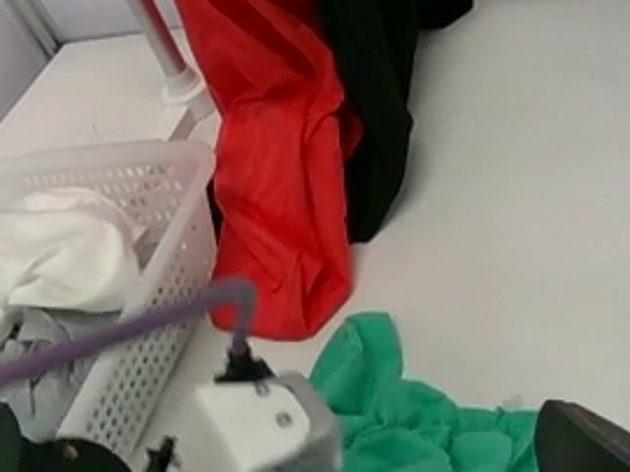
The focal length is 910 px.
What distance is the spot at pixel (x=528, y=187) from the camera at?
Answer:
0.692 m
Okay, the spot at pixel (x=43, y=270) versus the spot at pixel (x=582, y=431): which one's closer to the camera?
Answer:
the spot at pixel (x=582, y=431)
Give the depth of the spot at pixel (x=280, y=366) relative to the camera.
Answer:
0.651 m
Compute the norm of the vector from the spot at pixel (x=43, y=270) to the spot at pixel (x=503, y=149).
Answer:
0.367 m
How far off is the spot at pixel (x=549, y=252) from the spot at pixel (x=528, y=187)?
Answer:
0.073 m
Can you tell how far the spot at pixel (x=503, y=149) is from the camera?
Answer:
0.732 m
